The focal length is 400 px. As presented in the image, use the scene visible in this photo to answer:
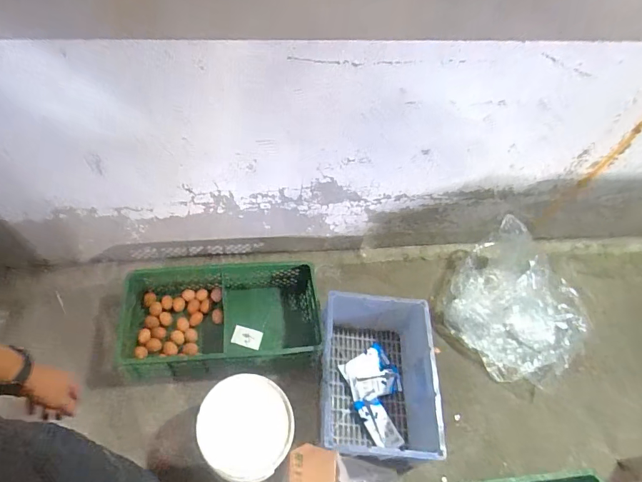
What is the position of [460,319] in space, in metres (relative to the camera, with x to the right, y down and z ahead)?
(0.467, 0.266, 1.422)

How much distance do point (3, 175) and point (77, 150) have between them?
0.229 m

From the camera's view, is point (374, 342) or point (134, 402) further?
point (374, 342)

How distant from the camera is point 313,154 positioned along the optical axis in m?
1.207

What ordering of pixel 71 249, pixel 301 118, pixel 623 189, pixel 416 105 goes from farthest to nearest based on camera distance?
pixel 623 189, pixel 71 249, pixel 416 105, pixel 301 118

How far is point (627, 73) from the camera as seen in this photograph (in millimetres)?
1130

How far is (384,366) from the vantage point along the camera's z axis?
1.320 meters

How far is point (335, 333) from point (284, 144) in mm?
646

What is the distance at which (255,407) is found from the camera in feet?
3.341

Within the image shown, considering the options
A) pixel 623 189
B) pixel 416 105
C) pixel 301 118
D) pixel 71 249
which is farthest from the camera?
pixel 623 189

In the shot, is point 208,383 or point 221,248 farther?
point 221,248

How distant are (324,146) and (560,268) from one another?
4.063 ft

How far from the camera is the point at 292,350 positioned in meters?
1.228

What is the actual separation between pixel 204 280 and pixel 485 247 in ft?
3.445

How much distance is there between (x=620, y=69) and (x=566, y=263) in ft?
2.965

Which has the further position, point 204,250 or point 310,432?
point 204,250

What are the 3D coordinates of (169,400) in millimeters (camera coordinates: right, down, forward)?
(-458, 480, 1179)

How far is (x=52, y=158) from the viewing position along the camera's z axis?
1051mm

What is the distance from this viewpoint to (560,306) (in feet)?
4.856

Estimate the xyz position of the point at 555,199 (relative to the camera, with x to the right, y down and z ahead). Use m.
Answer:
(0.850, -0.153, 1.564)

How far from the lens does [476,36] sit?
0.995 m

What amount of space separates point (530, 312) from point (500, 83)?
0.768 m

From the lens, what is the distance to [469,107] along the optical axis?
1.239 metres
